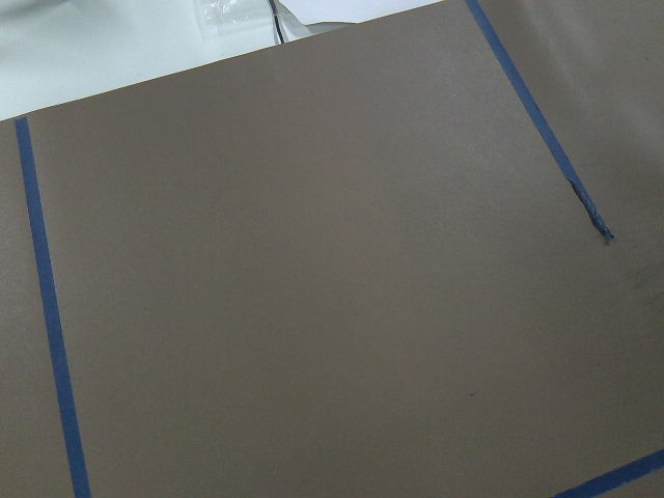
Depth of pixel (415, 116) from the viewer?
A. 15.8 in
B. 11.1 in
A. 15.8 in
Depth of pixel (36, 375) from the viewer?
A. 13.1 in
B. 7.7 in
A. 13.1 in
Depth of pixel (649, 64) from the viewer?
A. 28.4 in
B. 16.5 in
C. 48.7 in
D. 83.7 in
B. 16.5 in
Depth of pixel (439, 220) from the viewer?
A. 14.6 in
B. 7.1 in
A. 14.6 in
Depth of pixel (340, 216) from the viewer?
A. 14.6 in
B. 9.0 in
A. 14.6 in
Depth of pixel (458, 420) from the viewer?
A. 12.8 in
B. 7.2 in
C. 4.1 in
A. 12.8 in
